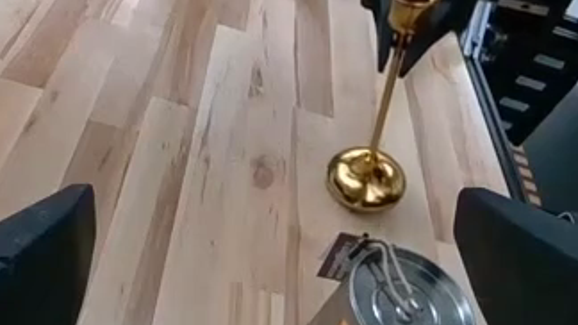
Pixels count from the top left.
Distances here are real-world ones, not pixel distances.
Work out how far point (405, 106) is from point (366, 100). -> 4.8 centimetres
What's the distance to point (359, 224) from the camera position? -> 50.0 centimetres
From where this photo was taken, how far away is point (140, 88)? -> 51.6 centimetres
